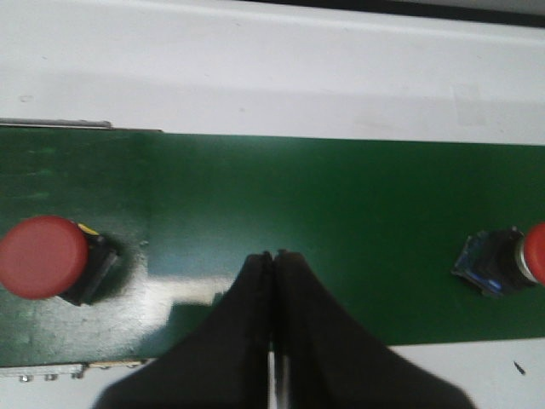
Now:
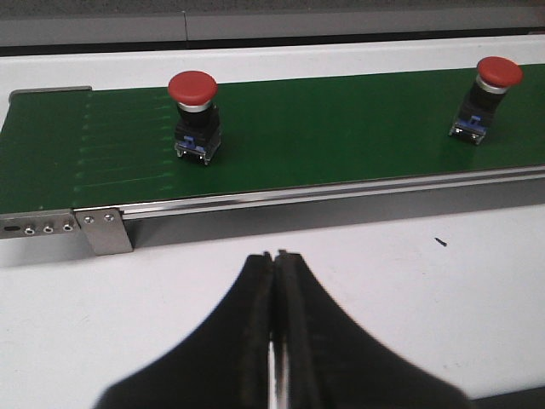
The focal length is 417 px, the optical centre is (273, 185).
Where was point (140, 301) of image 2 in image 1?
out of view
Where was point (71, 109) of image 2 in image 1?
[79, 165]
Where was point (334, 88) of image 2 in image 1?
[453, 161]
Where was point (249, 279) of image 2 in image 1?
on the gripper
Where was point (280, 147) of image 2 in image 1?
[370, 272]
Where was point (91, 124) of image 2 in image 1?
[110, 200]
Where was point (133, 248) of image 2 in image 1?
hidden
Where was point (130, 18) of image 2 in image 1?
out of view
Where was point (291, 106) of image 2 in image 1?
[391, 192]
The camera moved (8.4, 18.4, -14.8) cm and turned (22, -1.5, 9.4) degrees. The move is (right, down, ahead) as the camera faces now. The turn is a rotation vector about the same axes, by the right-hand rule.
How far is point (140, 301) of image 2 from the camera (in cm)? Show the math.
Match in image 1: out of view, so can't triangulate
Depth by eye ≈ 36.1 cm
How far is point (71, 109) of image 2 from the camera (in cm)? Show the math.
Match in image 1: (79, 165)
Lens distortion: small
With the camera's turn undone = (79, 165) rotated by (-22, 1.5, -9.4) degrees = (92, 363)
Parallax in y = 363 - 109 = 254 px
Pixels from centre = 363 - 185 = 178 px
Depth = (focal length * move down - pixels from centre * move ahead) / parallax = (417 * 18.4 - 178 * (-14.8)) / 254 = (7672.8 - (-2634.4)) / 254 = 10307.2 / 254 = 40.6 cm
